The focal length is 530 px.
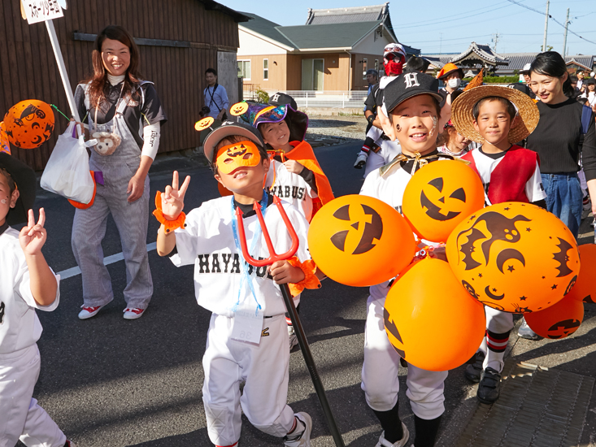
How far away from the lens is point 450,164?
6.57ft

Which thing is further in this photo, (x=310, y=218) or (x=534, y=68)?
(x=534, y=68)

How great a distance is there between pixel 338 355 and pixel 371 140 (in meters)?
2.71

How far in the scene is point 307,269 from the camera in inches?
90.1

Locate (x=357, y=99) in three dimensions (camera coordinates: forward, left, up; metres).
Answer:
(33.07, -3.58, 7.60)

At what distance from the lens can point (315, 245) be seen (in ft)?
6.37

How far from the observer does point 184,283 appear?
5075 millimetres

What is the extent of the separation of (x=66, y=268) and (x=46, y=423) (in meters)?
3.19

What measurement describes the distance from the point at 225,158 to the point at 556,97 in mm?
2830

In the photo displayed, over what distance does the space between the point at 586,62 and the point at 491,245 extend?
8778 centimetres

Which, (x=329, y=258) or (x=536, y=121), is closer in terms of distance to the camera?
(x=329, y=258)

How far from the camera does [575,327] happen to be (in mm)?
2421

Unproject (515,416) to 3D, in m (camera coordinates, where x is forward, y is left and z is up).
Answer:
(3.16, -1.23, -1.10)

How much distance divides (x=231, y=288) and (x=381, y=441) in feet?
3.71

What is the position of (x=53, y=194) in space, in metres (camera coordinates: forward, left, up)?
(8.78, 4.17, 0.49)

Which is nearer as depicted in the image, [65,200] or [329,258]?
[329,258]

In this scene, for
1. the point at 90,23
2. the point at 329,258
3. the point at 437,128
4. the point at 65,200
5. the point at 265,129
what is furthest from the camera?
the point at 90,23

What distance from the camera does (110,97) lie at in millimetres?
3816

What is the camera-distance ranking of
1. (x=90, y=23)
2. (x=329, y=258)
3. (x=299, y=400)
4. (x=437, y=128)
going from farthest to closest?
1. (x=90, y=23)
2. (x=299, y=400)
3. (x=437, y=128)
4. (x=329, y=258)

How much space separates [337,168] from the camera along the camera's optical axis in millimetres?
12375

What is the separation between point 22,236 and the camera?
1922 millimetres

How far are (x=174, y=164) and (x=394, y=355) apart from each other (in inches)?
422

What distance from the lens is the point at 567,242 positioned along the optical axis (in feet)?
5.59
